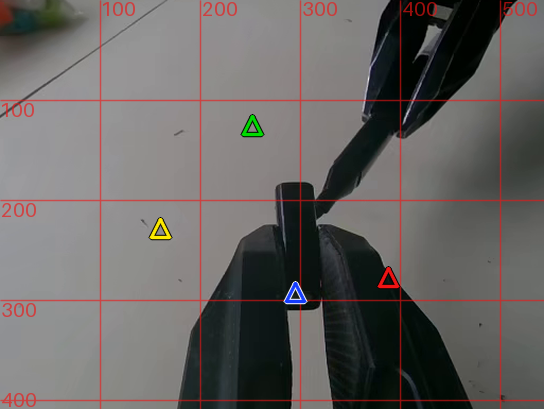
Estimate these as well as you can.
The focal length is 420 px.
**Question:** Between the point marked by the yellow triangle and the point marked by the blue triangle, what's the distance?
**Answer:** Around 8.1 cm, point to point.

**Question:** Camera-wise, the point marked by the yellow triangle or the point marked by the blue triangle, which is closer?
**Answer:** The point marked by the blue triangle, I think.

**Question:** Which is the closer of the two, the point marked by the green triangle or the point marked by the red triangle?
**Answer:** The closer one is the point marked by the red triangle.

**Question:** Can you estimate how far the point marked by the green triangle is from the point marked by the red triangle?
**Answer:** My estimate is 14.2 cm.

